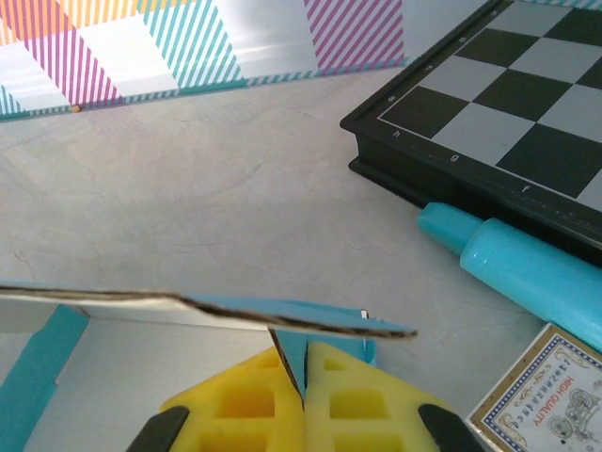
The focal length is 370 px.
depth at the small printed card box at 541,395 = 5.8 inches
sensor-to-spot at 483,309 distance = 7.6 inches
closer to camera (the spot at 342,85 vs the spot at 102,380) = The spot at 102,380
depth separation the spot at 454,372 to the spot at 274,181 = 4.5 inches
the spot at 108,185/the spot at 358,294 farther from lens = The spot at 108,185
